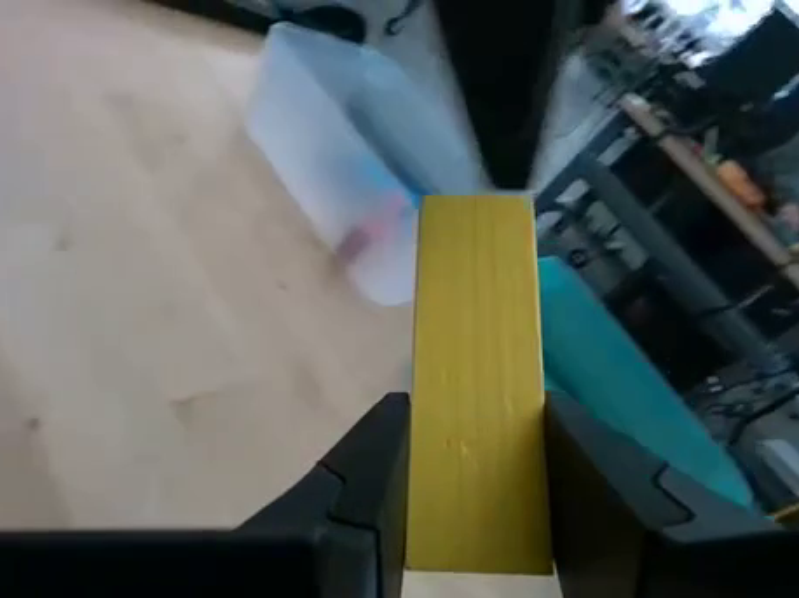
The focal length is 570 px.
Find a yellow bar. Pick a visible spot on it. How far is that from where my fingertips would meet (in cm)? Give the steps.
Where the fingertips would meet: at (472, 413), depth ≈ 10.9 cm
Yellow bar: at (478, 532), depth ≈ 8.9 cm
Forward = object depth − fingertip depth = 8.9 − 10.9 = -2.0 cm
Right of the fingertips ≈ -0.1 cm
Down from the fingertips ≈ 1.5 cm
Straight-line distance = √(forward² + right² + down²) = √((-2.0)² + (-0.1)² + 1.5²) = 2.5 cm
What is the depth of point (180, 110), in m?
0.34
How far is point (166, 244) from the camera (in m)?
0.27
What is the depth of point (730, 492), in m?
0.33
